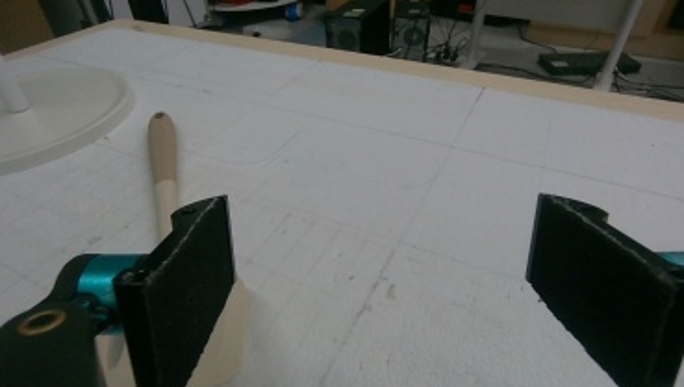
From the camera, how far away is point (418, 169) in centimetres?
32.0

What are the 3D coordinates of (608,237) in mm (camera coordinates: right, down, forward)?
(49, 8, 74)

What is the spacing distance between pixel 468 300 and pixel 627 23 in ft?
6.135

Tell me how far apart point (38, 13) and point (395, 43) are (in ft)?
4.689

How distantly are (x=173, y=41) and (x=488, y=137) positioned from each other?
1.555ft

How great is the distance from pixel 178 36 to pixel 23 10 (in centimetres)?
138.2

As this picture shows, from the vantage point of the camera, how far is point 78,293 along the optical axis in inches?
2.84

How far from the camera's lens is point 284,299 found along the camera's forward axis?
0.226m

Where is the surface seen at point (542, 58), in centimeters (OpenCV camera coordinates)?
(103.7, -70.1, 210.2)

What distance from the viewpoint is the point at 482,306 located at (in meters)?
0.219

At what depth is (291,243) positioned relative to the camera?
0.260m

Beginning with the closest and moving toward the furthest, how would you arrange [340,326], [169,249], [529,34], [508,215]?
[169,249], [340,326], [508,215], [529,34]

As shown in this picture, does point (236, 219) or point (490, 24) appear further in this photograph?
point (490, 24)

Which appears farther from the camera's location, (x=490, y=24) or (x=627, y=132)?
(x=490, y=24)

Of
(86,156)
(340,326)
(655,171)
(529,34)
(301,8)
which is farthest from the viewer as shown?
(301,8)

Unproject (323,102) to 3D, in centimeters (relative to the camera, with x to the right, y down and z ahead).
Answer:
(-1.9, -9.3, 41.7)

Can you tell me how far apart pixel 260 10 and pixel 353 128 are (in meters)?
2.974

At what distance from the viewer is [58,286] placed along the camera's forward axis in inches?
2.88

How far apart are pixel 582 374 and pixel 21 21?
2021mm

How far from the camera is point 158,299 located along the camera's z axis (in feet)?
0.220

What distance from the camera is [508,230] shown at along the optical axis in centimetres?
26.4

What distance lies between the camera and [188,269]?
78 mm

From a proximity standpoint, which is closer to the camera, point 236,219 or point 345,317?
point 345,317
